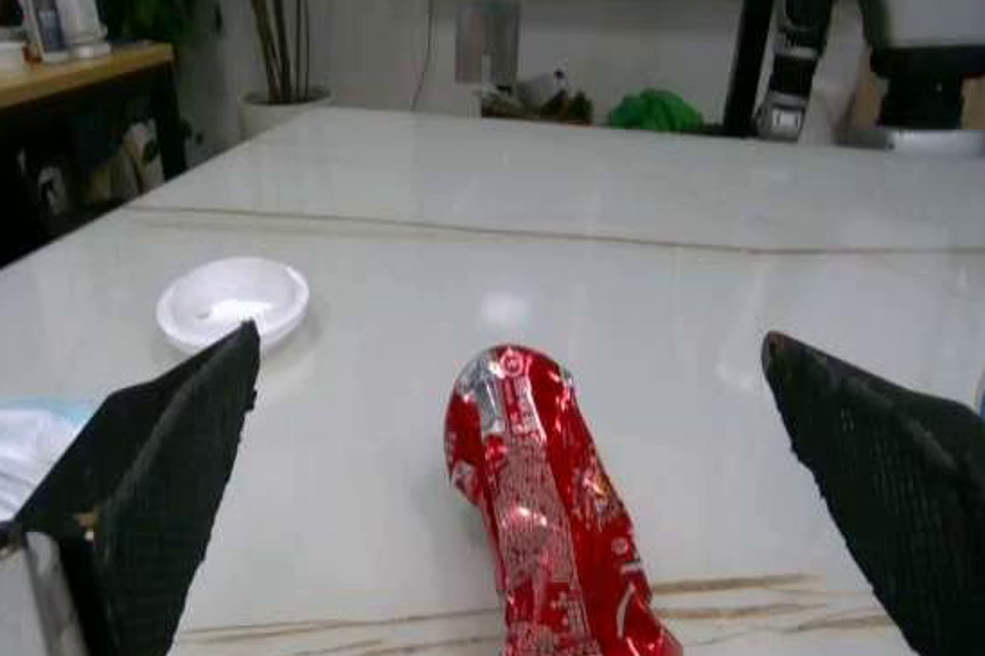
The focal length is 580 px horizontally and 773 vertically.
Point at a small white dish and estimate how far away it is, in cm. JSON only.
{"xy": [227, 293], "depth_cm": 39.6}
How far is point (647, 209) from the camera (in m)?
0.543
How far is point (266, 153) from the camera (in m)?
0.679
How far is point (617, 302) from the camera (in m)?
0.408
